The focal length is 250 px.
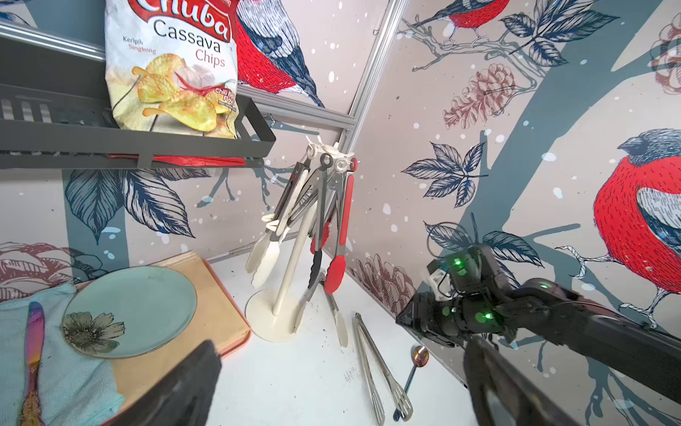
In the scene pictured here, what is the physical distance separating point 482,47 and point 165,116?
2.227 feet

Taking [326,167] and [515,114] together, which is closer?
[326,167]

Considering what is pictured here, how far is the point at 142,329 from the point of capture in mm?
460

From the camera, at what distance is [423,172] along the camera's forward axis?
2.380 ft

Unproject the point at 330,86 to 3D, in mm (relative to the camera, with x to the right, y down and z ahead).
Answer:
(-27, -337, 707)

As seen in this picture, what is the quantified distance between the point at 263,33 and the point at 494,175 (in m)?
0.61

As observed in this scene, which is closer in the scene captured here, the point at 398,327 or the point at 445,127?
the point at 445,127

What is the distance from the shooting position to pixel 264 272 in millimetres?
459

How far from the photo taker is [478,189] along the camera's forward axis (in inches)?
25.56

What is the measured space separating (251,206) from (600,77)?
0.86 metres

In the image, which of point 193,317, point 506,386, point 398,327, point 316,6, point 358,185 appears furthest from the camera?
point 358,185

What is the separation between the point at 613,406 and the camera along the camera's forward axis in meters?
0.56

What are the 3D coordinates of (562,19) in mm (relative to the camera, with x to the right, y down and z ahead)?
(453, -368, 509)

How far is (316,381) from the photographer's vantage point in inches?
20.64

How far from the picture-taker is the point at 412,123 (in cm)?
72.3

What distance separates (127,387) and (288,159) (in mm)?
583

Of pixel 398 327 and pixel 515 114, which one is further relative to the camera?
pixel 398 327

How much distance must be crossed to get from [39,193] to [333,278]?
19.78 inches

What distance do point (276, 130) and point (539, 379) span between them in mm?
886

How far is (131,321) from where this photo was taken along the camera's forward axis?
465 mm

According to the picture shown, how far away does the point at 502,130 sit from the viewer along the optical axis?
599mm

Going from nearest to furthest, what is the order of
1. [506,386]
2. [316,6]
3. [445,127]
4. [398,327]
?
[506,386] < [316,6] < [445,127] < [398,327]

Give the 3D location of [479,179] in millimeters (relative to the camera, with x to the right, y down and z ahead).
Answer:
(354, -80, 644)
